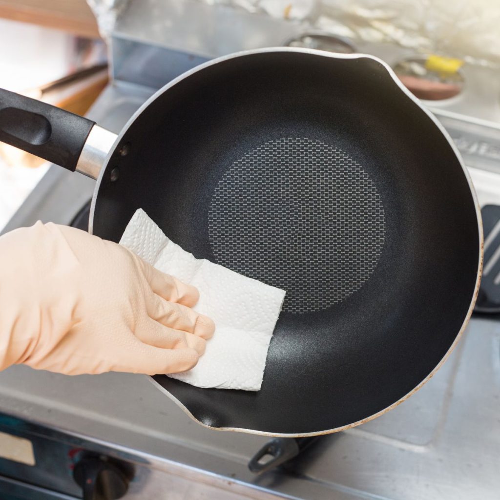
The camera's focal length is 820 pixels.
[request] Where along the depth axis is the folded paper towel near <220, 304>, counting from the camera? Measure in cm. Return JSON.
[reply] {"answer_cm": 56.8}
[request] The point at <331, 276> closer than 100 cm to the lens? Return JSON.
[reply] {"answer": true}
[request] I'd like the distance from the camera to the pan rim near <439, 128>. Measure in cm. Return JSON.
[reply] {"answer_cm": 49.3}
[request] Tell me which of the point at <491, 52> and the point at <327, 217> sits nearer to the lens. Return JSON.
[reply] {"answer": "point at <327, 217>"}
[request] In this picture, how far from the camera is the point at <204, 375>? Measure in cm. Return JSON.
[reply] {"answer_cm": 54.0}
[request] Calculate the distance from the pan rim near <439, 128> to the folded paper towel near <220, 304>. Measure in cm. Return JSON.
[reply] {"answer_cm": 19.0}
